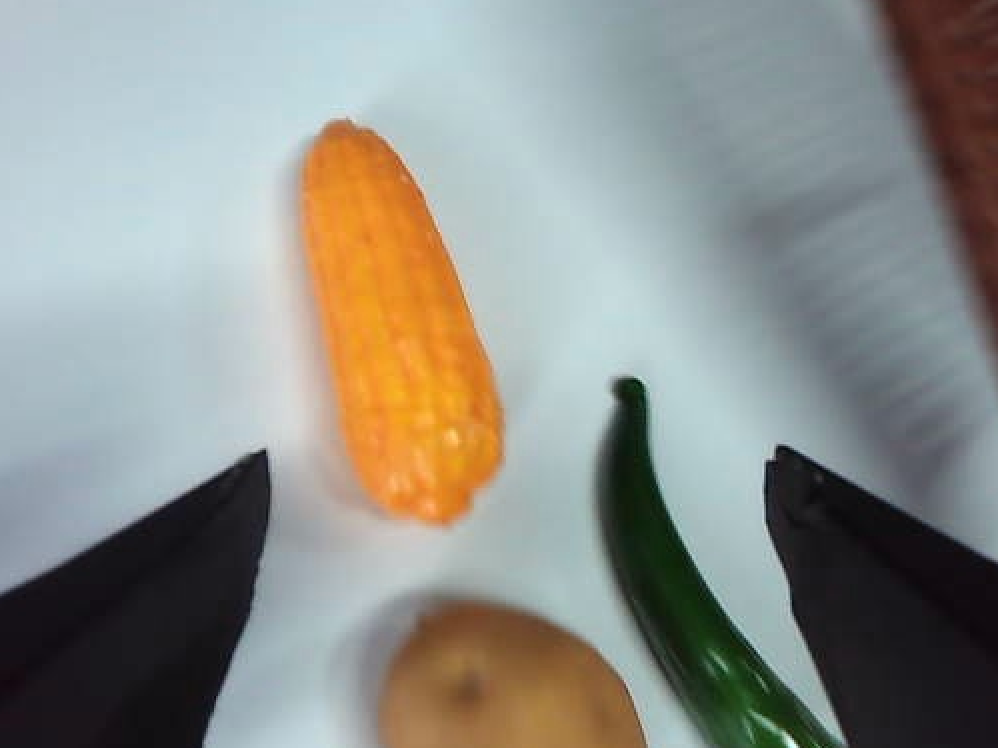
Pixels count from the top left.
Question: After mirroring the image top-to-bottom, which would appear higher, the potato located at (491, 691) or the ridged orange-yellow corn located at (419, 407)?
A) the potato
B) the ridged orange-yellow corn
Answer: A)

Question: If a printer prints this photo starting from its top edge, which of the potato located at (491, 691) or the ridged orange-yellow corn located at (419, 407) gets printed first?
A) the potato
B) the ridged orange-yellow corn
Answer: B)

